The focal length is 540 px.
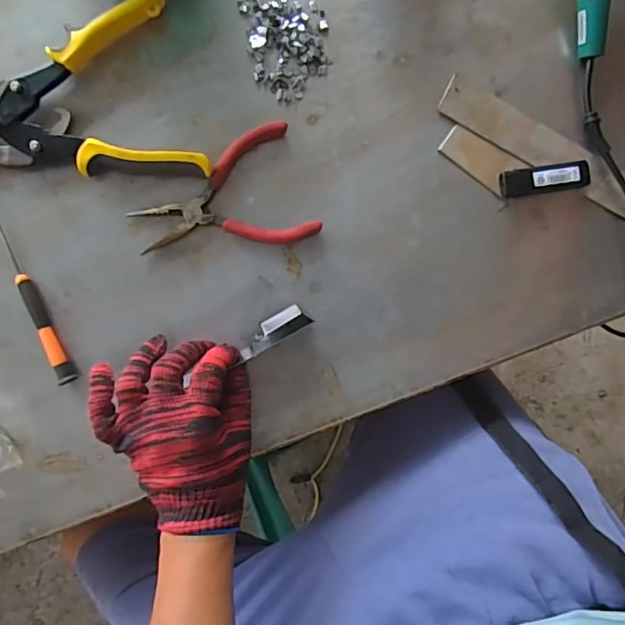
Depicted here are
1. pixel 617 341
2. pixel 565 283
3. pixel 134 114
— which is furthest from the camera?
pixel 617 341

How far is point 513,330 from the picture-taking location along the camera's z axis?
0.48 meters

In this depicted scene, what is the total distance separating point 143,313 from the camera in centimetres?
45.7

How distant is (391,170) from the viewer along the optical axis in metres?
0.47

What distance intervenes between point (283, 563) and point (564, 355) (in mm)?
1017

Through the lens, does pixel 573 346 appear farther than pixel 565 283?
Yes

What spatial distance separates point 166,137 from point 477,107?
0.27 m

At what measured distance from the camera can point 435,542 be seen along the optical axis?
1.474ft

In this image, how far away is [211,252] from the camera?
0.46 meters

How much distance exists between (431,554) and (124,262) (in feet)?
1.14

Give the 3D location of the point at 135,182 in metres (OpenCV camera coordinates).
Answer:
(-0.150, -0.110, 0.457)

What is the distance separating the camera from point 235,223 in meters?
0.45

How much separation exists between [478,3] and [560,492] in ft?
1.39

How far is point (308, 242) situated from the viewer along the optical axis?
1.539 feet

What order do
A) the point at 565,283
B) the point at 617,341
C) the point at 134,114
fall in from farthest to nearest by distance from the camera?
1. the point at 617,341
2. the point at 565,283
3. the point at 134,114

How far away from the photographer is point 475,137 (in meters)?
0.48

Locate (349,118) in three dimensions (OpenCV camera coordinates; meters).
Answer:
(0.032, -0.168, 0.467)

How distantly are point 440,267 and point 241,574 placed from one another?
34.6 cm

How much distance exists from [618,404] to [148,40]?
4.308ft

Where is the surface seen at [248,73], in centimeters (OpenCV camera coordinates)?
(-5.4, -20.4, 45.9)

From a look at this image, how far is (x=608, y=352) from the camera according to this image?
130.0 cm

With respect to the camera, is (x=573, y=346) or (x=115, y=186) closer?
(x=115, y=186)

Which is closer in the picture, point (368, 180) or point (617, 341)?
point (368, 180)
